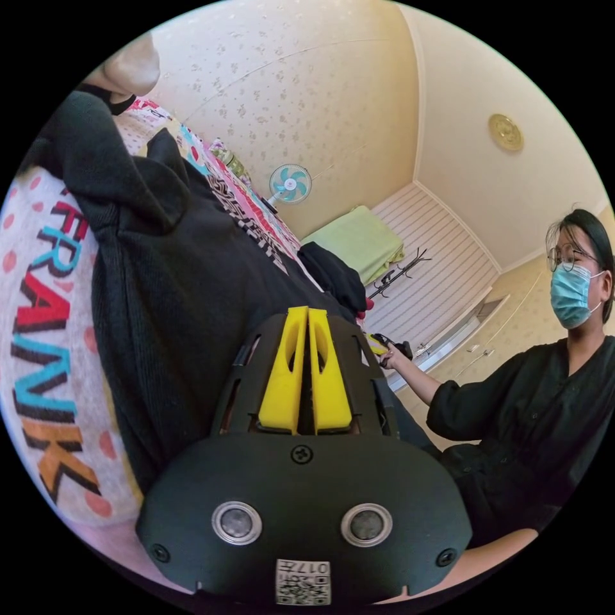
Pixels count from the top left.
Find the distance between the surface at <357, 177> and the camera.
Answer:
It's 205.9 centimetres away.
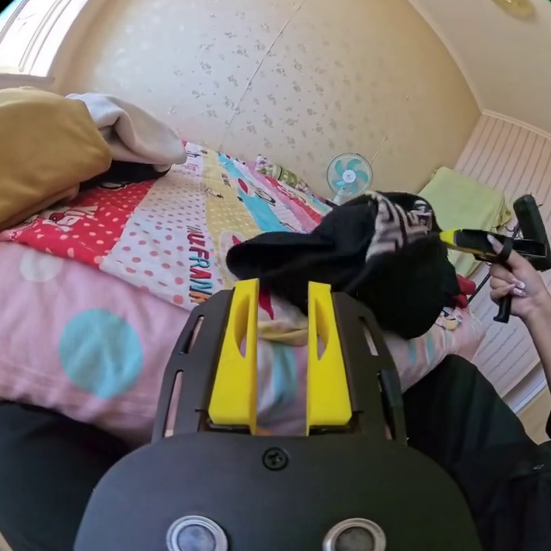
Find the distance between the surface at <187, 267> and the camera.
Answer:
It's 25.3 centimetres away.
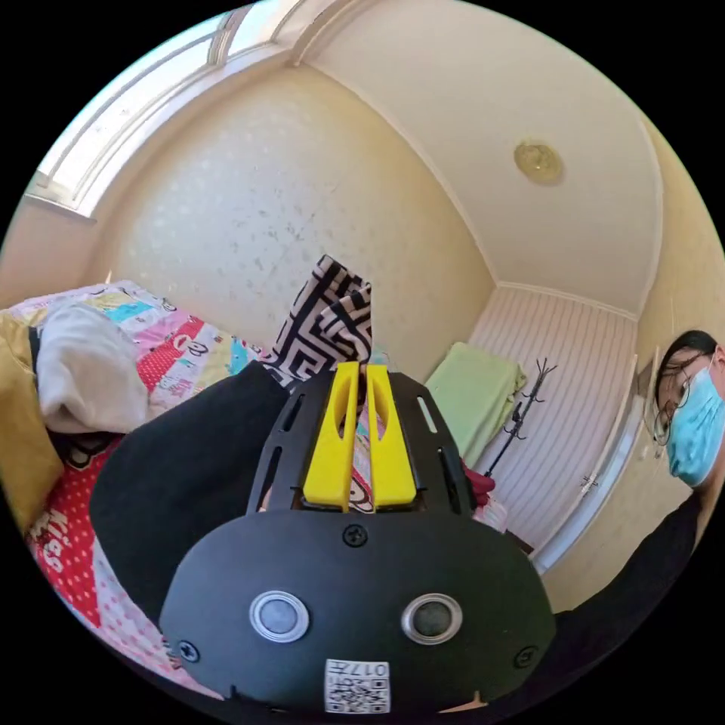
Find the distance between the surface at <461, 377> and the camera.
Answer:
It's 250.4 centimetres away.
